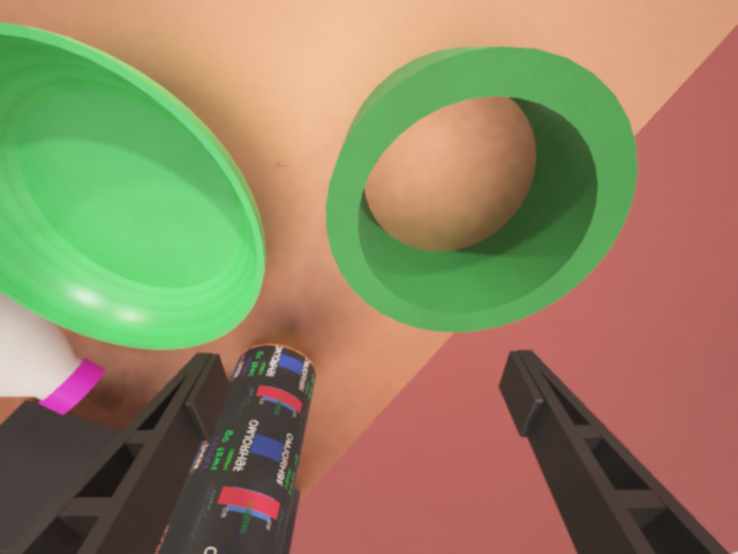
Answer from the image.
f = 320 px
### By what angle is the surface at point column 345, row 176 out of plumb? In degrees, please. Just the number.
90

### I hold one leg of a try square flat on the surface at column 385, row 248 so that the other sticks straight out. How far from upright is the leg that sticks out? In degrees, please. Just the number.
90

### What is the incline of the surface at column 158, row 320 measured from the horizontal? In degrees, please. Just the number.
57

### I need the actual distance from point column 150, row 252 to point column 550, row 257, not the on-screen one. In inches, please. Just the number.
7

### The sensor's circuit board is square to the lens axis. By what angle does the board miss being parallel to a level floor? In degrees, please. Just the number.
35

